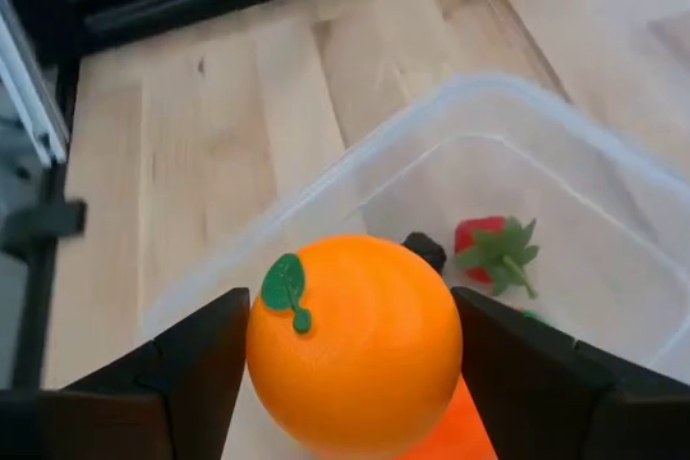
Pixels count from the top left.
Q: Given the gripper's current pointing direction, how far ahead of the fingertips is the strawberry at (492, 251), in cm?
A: roughly 7.4 centimeters
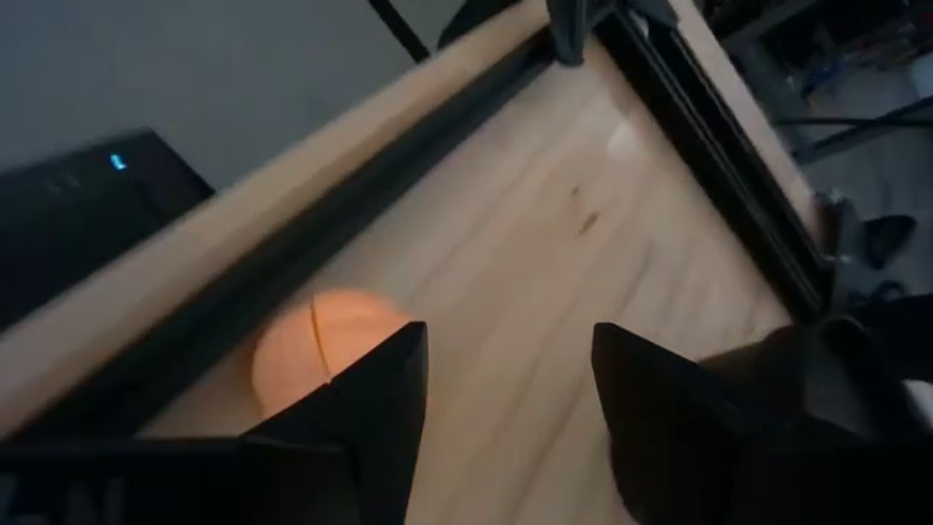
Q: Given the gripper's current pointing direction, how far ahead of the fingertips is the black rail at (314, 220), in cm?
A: roughly 6.2 centimeters
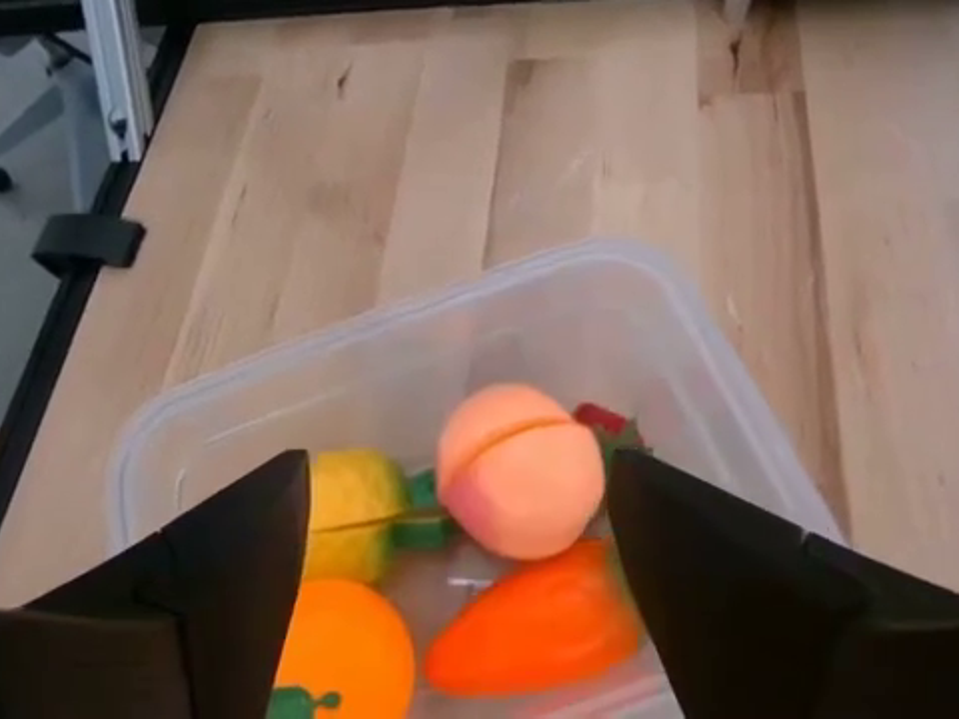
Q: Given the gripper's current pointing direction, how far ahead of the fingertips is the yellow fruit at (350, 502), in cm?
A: roughly 8.6 centimeters
